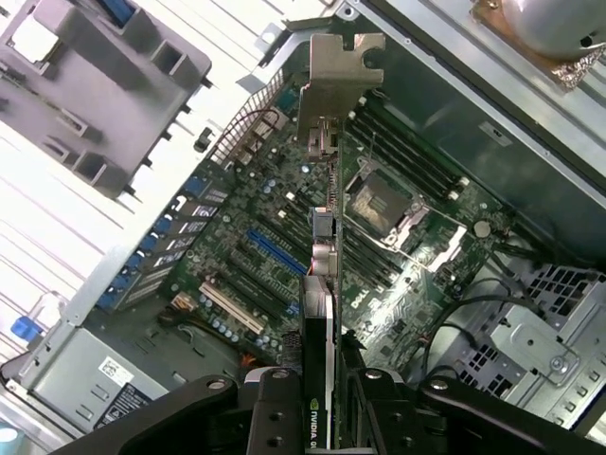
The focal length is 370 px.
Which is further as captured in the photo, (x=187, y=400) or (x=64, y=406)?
(x=64, y=406)

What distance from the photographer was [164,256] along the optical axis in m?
0.36

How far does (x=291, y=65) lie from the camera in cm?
34.1

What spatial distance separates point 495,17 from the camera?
1.461 ft

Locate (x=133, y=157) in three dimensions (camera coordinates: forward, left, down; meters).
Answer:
(0.445, 0.202, -0.089)

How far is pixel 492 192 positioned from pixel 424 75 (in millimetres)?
196

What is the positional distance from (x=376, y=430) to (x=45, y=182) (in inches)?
19.96

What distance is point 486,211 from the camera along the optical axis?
1.427 ft

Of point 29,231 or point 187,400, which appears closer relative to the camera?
point 187,400

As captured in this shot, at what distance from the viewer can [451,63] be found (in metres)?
0.28

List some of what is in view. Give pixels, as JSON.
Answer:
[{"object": "gpu", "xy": [325, 256]}]

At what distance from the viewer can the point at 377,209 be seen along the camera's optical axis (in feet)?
1.42

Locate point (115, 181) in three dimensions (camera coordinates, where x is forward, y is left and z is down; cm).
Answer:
(43.5, 22.0, -5.9)

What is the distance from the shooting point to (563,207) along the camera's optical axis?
13.41 inches

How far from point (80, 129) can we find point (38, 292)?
0.21 m

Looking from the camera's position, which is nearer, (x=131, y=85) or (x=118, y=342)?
(x=118, y=342)

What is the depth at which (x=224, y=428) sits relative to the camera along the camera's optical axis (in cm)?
10.2

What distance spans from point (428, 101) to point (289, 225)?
7.66 inches
